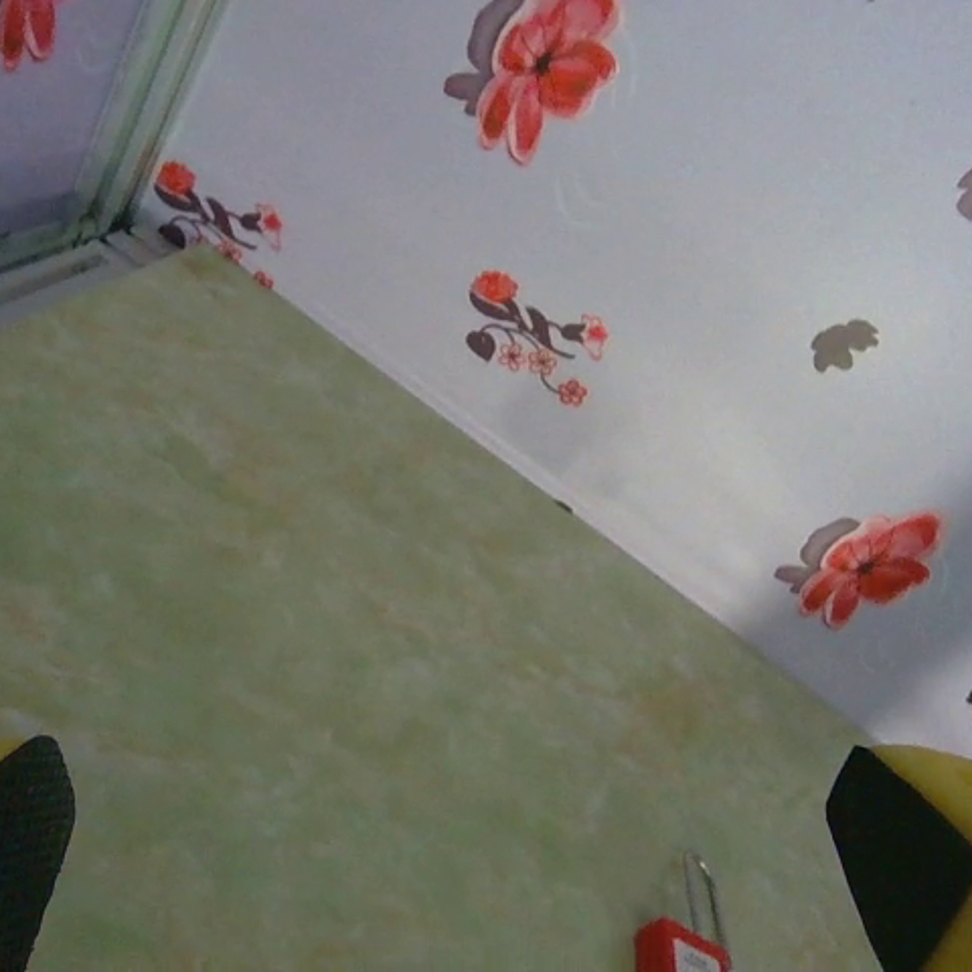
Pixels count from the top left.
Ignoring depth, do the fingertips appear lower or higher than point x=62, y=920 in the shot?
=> The fingertips are higher in the shot.
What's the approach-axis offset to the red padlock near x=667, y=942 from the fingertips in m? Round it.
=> 0.14 metres.
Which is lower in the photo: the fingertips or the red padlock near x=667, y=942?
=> The red padlock near x=667, y=942 is lower in the photo.
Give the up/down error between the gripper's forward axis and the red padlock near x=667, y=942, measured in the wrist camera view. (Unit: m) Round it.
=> Jog 0.28 metres down.
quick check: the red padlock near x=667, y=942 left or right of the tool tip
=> Right, as far as I can tell.
